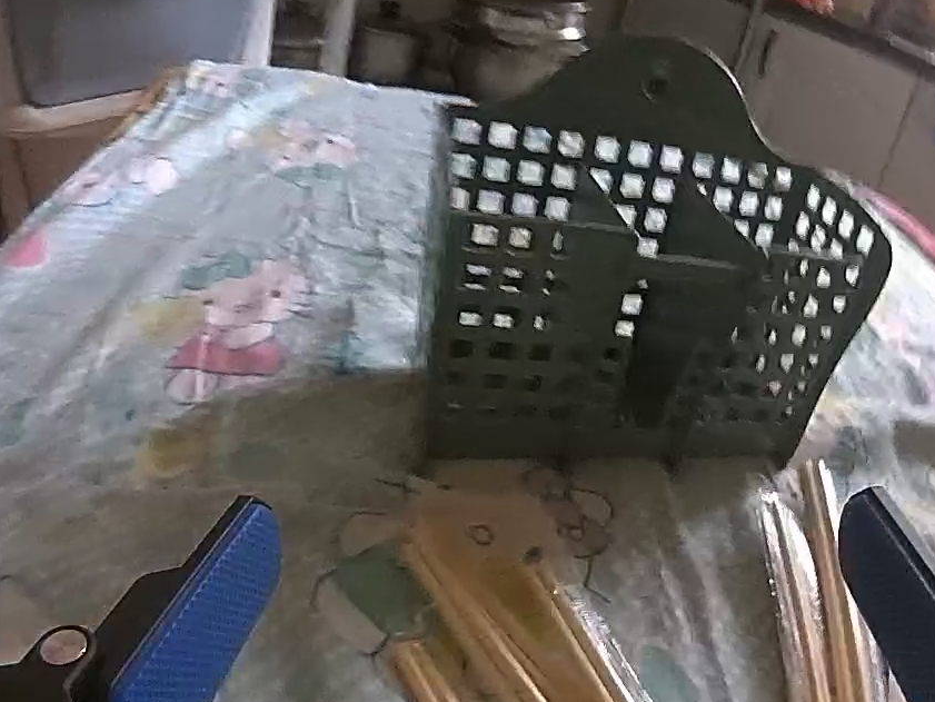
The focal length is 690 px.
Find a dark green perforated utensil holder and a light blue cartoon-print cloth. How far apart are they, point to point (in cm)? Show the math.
Dark green perforated utensil holder: pixel (639, 280), depth ≈ 23.0 cm
Light blue cartoon-print cloth: pixel (201, 326), depth ≈ 28.4 cm
Difference in the image plane ≈ 18.9 cm
Depth difference = 28.4 − 23.0 = 5.4 cm
Total distance = √(difference in the image plane² + depth difference²) = √(18.9² + 5.4²) = 19.7 cm
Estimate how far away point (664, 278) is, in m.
0.231
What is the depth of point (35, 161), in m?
0.554
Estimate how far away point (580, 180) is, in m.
0.271
